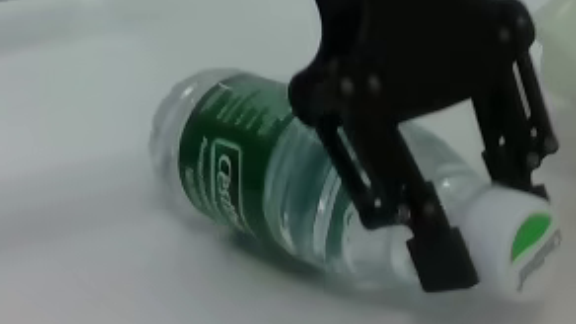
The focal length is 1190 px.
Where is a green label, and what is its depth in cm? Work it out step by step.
Pixel: (231, 135)
Edge pixels: (226, 224), (242, 75)
Size in pixels = sqrt((242 - 226)^2 + (224 - 75)^2) = 150 px
Actual size: about 6.0 cm
Distance = focal length * actual size / size in pixels = 1190 * 6.0 / 150 = 47.6 cm
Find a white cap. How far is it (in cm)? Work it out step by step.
Pixel: (511, 234)
Edge pixels: (494, 292), (522, 193)
Size in pixels = sqrt((522 - 494)^2 + (292 - 193)^2) = 103 px
Actual size: about 2.9 cm
Distance = focal length * actual size / size in pixels = 1190 * 2.9 / 103 = 33.5 cm
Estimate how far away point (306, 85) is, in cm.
33.8
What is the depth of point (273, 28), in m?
0.725
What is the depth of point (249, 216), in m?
0.432
